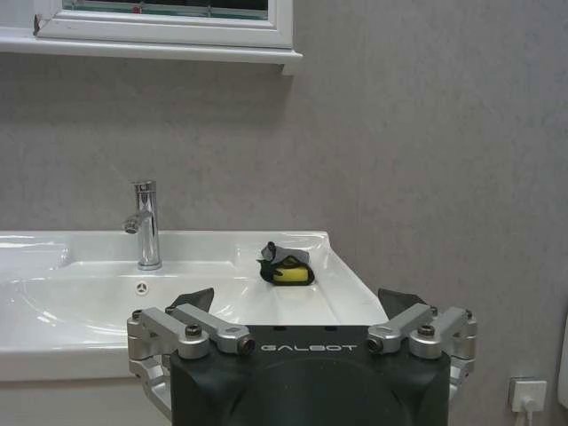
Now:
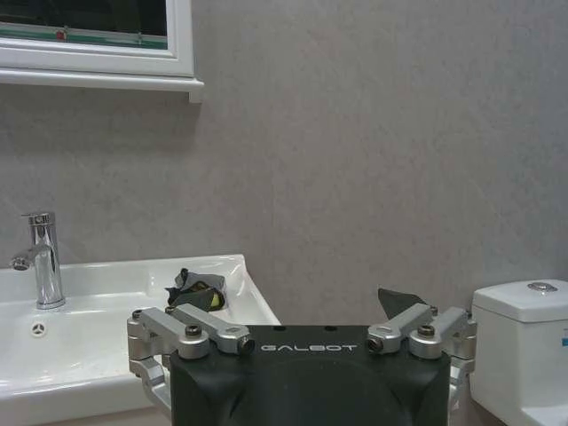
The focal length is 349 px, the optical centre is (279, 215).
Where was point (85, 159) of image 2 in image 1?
[181, 130]
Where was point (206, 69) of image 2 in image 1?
[302, 40]
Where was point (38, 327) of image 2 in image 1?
[141, 286]
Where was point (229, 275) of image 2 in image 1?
[313, 252]
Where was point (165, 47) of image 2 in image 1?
[265, 17]
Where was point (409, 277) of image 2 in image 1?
[498, 267]
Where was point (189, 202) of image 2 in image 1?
[276, 177]
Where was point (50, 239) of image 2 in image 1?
[151, 205]
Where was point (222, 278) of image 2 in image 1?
[307, 254]
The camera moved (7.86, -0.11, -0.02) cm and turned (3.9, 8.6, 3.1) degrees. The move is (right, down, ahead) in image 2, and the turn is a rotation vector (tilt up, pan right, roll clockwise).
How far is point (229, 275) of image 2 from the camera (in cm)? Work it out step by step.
In image 1: (313, 252)
Lens distortion: small
With the camera's turn undone = (313, 252) rotated by (-3.9, -8.6, -3.1) degrees = (263, 276)
Shift in x = 263 - 229 = 34 px
Pixels from centre = 263 - 279 = -16 px
Depth = (focal length * move right - pixels from centre * move ahead) / shift = (349 * 7.86 - (-16) * (-0.02)) / 34 = (2743.14 - 0.32) / 34 = 2742.82 / 34 = 80.7 cm
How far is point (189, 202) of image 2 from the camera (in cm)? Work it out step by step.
In image 1: (276, 177)
Lens distortion: small
With the camera's turn undone = (276, 177) rotated by (-3.9, -8.6, -3.1) degrees = (222, 202)
Shift in x = 222 - 189 = 33 px
Pixels from centre = 222 - 279 = -57 px
Depth = (focal length * move right - pixels from centre * move ahead) / shift = (349 * 7.86 - (-57) * (-0.02)) / 33 = (2743.14 - 1.14) / 33 = 2742 / 33 = 83.1 cm
